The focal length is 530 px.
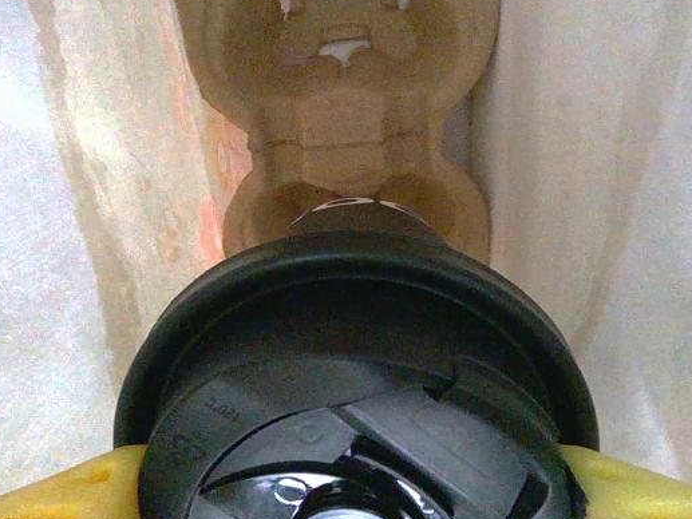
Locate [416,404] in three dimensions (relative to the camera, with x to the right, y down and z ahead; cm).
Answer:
(0.9, 1.9, 6.9)

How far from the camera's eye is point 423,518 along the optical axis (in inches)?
2.91

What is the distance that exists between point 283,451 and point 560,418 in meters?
0.049

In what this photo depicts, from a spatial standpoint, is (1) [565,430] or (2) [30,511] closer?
(2) [30,511]

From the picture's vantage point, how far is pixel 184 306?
0.276 ft

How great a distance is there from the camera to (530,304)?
8.6cm

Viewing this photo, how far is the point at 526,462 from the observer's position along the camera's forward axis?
2.79 inches

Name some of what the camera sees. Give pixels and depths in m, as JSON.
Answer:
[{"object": "takeout coffee", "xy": [363, 216], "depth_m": 0.120}]

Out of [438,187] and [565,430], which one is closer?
[565,430]

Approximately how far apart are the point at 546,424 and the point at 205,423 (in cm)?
4.9

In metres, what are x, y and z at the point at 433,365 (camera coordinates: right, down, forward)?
(0.012, 0.014, 0.070)

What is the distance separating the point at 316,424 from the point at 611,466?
47mm

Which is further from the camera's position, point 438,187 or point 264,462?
point 438,187

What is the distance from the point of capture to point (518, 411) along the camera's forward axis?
0.071m

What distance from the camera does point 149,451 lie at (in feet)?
0.248

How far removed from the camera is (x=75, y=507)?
6.9 cm

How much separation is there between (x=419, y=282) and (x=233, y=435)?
36mm

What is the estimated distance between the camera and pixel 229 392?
0.071 meters
